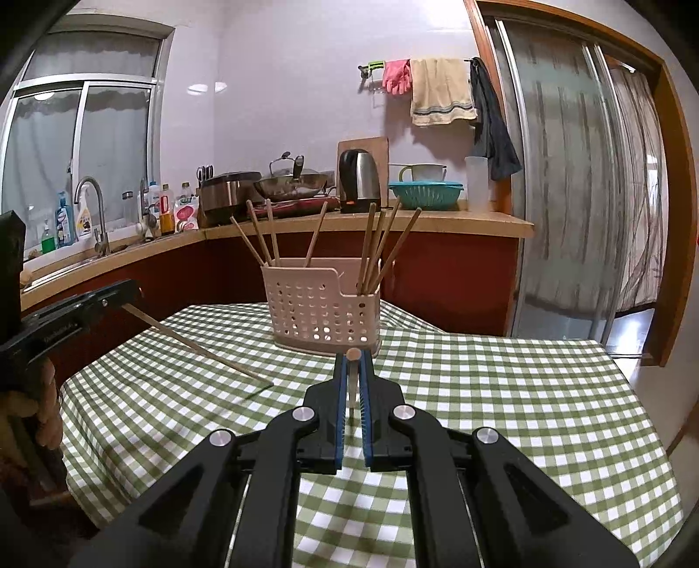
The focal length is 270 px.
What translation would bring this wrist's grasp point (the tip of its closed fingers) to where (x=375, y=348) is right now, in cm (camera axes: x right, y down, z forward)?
(3.6, 4.8, 28.4)

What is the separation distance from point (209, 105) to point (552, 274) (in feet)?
8.054

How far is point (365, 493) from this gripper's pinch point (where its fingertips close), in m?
0.157

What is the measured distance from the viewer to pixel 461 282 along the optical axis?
67.2cm

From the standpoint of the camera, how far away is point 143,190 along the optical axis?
3.201ft

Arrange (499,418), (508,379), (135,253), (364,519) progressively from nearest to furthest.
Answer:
(364,519) → (499,418) → (508,379) → (135,253)

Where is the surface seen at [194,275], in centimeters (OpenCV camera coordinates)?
(-62.1, -7.5, 92.7)

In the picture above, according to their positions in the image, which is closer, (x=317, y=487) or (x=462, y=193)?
(x=317, y=487)

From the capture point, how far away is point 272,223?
0.442 metres

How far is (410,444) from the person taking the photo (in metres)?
0.063

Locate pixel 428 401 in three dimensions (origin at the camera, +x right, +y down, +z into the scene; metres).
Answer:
(0.095, 0.133, 0.305)

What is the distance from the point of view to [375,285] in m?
0.372

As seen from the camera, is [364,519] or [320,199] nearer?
[364,519]

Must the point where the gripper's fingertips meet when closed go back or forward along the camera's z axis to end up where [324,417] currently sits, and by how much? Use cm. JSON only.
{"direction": "back", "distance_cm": 5.3}

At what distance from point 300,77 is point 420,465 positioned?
166.1 cm

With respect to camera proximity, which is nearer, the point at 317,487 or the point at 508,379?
the point at 317,487

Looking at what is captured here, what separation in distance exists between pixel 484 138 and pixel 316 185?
0.732 meters

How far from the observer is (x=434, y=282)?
70.0 cm

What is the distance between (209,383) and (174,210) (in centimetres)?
113.8

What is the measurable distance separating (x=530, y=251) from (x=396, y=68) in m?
1.161

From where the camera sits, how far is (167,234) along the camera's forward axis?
3.567 feet

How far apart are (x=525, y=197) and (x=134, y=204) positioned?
6.698ft

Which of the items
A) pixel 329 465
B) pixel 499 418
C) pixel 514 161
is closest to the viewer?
pixel 329 465

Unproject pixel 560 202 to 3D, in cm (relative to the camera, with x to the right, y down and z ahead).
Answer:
(115.1, -51.1, 107.5)

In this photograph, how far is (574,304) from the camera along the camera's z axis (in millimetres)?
1197

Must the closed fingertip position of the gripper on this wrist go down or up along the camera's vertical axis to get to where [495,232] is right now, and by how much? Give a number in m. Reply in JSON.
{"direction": "up", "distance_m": 0.188}

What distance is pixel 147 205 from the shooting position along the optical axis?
1.045 m
